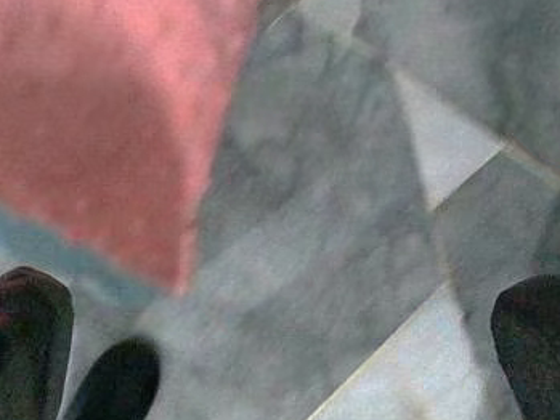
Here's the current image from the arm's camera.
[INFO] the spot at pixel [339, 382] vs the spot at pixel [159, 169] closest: spot at pixel [159, 169]
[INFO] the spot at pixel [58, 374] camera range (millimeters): 92
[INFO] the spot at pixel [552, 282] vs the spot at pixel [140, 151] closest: spot at pixel [552, 282]
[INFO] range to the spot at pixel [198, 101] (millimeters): 278
